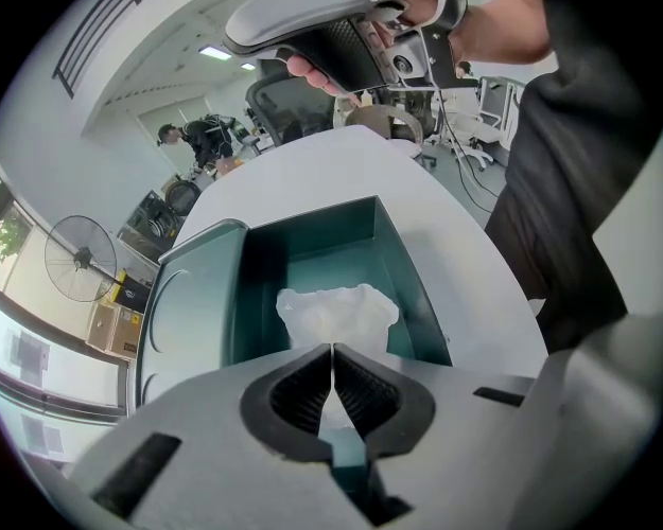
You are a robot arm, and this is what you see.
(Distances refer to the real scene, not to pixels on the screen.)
### How long would a straight line from the spot at <311, 147> to the spot at <298, 146> be? Roughly is fine.
The spot at <298, 146> lies at a distance from the spot at <311, 147> of about 61 millimetres.

### How far does the spot at <311, 147> lie from the point of view of this shot? Roughly is fine.
In this image, the depth of the spot at <311, 147> is roughly 383 millimetres.

### depth of the spot at <304, 135>
Roughly is fine.
From the viewpoint of this photo, the spot at <304, 135> is 772 millimetres away.

### How far into the scene is the spot at <298, 146>, counting from the camera? Roughly is fine.
As far as I can tell, the spot at <298, 146> is 412 millimetres from the camera.

### Tell me how far into the scene the spot at <446, 164> sits, measured from the camera. Roughly is fine.
In camera coordinates, the spot at <446, 164> has a depth of 1524 millimetres.

### Compare the depth of the spot at <439, 224> and the spot at <449, 188>; which is closer to the camera?
Measured from the camera, the closer of the spot at <439, 224> and the spot at <449, 188> is the spot at <439, 224>.

